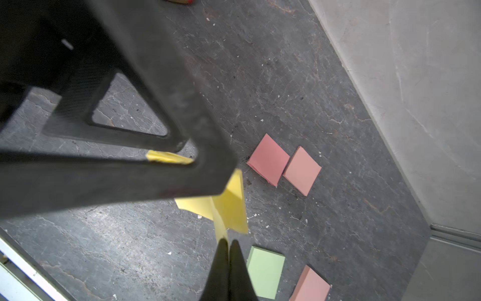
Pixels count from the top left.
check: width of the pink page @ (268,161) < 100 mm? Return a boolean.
True
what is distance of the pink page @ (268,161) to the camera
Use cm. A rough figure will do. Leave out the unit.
35
